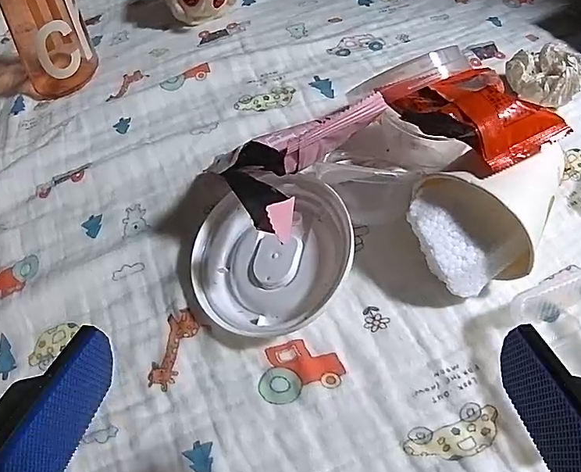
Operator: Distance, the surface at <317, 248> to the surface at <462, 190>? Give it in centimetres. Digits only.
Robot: 8.4
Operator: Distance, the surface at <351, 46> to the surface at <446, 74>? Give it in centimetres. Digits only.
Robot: 16.9
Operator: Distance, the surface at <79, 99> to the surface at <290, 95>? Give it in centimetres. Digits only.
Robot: 20.5
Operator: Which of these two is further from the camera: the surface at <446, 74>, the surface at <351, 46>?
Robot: surface at <351, 46>
